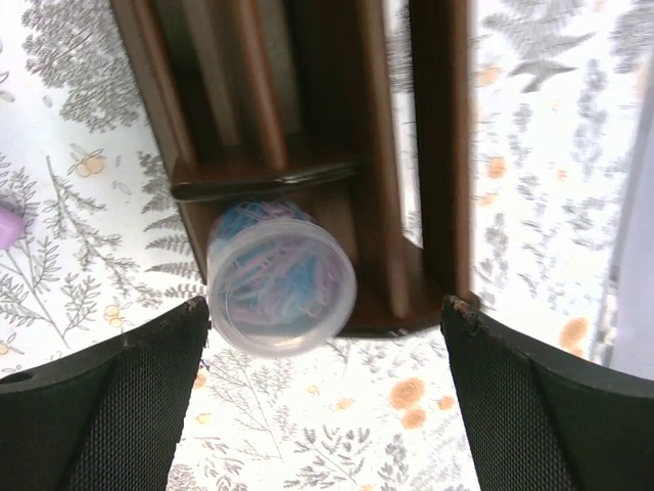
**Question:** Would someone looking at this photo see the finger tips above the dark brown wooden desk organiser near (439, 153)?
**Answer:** No.

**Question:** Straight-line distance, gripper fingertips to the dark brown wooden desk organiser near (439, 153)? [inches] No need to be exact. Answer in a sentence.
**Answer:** The fingertips are 3 inches from the dark brown wooden desk organiser near (439, 153).

